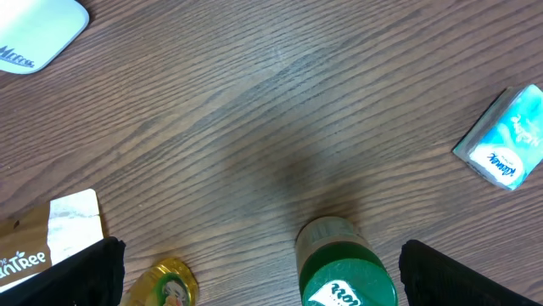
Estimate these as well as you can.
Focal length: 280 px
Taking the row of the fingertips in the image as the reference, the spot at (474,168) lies above it.
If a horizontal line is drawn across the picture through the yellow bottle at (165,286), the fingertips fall above it.
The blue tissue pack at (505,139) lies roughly 0.236 meters from the fingertips.
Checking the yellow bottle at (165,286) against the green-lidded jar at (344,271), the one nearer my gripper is the green-lidded jar.
